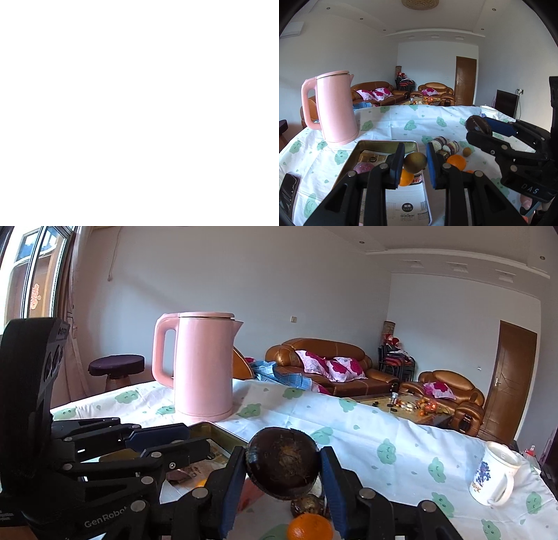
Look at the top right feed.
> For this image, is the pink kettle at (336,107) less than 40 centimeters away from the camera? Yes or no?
Yes.
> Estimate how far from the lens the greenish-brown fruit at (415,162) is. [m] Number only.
0.104
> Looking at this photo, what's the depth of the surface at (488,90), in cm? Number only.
260.2
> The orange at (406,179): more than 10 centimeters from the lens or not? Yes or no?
Yes.
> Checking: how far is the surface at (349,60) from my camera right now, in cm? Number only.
208.6
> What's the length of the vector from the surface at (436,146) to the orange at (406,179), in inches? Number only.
5.5
